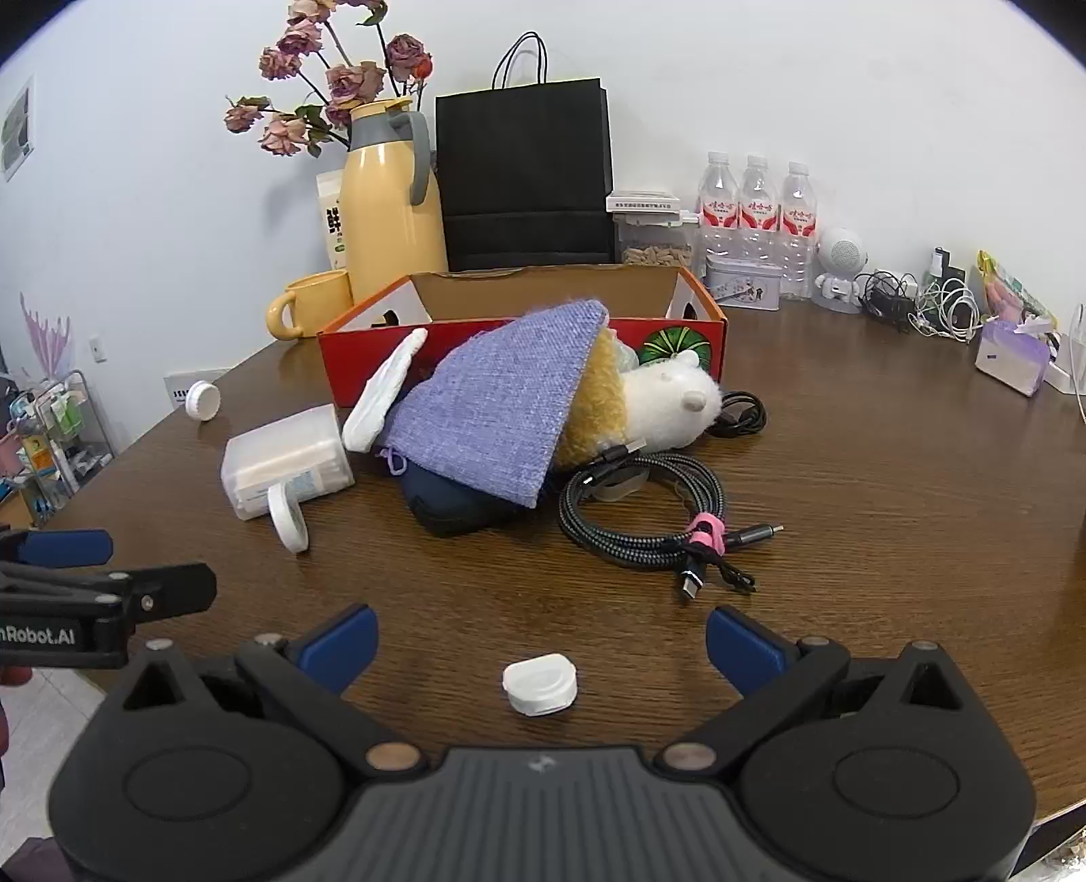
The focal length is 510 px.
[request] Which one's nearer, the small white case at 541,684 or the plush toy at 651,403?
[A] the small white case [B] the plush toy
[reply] [A]
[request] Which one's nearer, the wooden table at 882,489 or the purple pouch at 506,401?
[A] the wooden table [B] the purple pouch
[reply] [B]
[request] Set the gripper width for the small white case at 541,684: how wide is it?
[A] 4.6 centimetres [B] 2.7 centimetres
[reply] [B]
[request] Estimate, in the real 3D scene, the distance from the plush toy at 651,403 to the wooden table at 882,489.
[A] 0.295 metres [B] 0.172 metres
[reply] [B]
